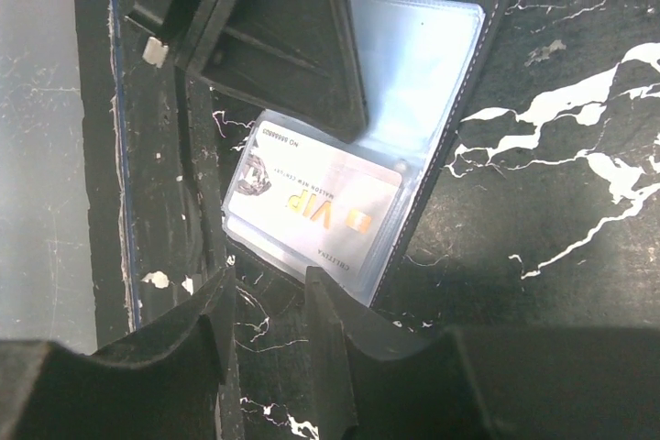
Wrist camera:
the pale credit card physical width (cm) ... 6
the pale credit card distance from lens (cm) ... 20
